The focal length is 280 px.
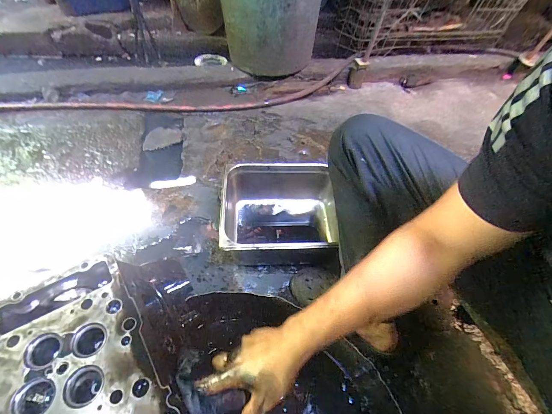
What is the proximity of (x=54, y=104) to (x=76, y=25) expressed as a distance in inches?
18.64

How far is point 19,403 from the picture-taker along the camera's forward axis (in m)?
0.314

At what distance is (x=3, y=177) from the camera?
0.911 metres

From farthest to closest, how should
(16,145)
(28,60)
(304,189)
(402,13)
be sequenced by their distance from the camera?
1. (28,60)
2. (402,13)
3. (16,145)
4. (304,189)

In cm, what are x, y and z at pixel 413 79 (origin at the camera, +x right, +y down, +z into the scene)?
(68.7, -63.7, 141.0)

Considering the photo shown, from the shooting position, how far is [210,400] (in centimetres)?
35.3

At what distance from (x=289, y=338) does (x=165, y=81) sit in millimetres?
1260

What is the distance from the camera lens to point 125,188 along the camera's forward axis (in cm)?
91.4

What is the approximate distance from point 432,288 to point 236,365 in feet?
0.883

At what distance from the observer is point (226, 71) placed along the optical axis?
1297 mm

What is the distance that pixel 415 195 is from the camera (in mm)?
452

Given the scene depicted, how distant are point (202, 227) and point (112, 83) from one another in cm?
84.5

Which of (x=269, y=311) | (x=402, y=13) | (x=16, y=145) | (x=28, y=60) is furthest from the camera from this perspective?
(x=28, y=60)

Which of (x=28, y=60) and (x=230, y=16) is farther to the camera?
(x=28, y=60)

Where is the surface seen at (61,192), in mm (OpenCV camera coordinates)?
(-684, -46, 901)

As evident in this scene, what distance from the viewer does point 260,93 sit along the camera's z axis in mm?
1270

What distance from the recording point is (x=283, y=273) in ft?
2.489

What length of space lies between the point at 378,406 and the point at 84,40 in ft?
6.030

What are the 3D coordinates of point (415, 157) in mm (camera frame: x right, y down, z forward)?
(225, -80, 456)

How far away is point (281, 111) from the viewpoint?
1.214m

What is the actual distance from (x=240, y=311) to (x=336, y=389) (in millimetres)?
256

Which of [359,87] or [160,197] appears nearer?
[160,197]

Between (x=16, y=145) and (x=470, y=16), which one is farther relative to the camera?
(x=470, y=16)
